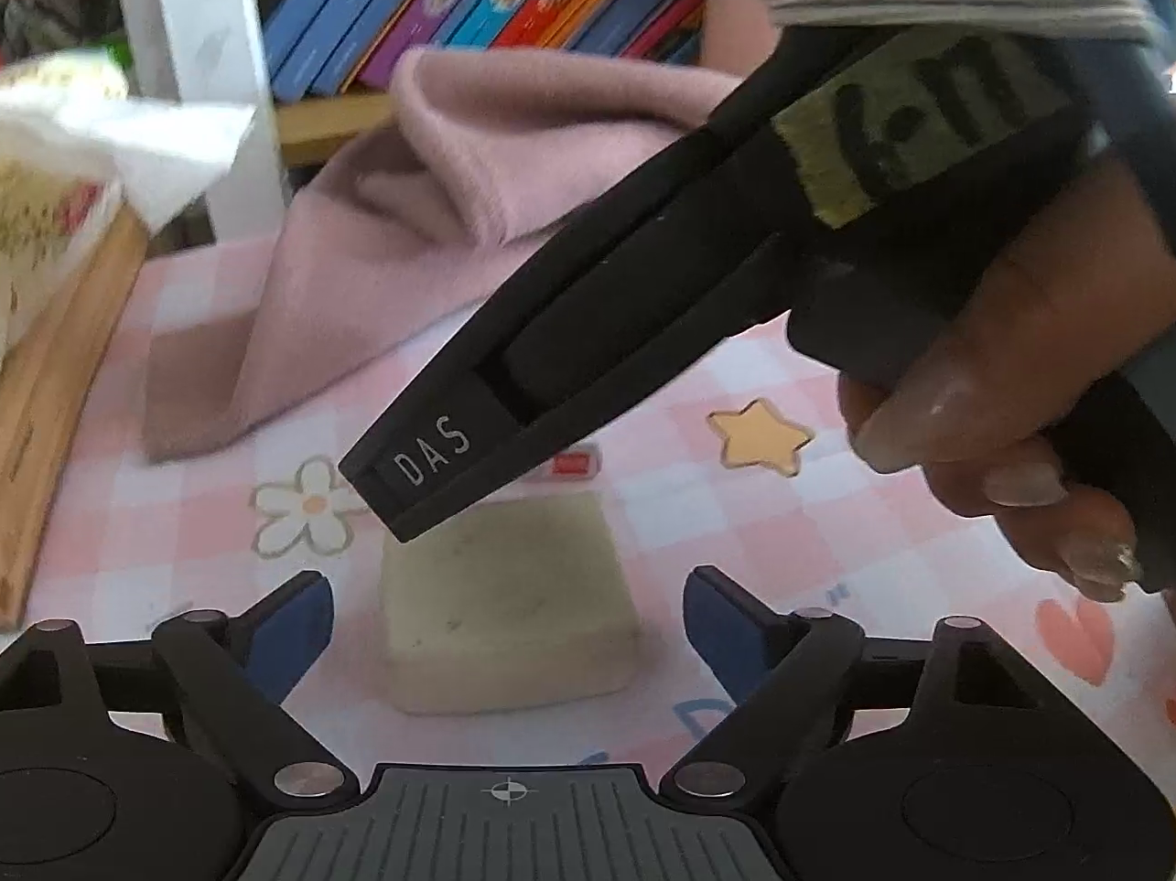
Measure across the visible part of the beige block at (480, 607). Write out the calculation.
Actual span: about 5.2 cm
Edges: (383, 618), (628, 592)
Apparent span = sqrt((628 - 383)^2 + (618 - 592)^2) = 246 px
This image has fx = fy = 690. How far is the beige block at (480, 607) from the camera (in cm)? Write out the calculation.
Depth = focal length * actual span / apparent span = 690 * 5.2 / 246 = 14.6 cm
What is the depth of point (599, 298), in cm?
7.3
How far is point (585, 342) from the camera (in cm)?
7.6
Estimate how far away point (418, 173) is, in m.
0.246
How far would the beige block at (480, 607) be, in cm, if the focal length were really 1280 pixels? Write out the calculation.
Depth = focal length * actual span / apparent span = 1280 * 5.2 / 246 = 27.1 cm
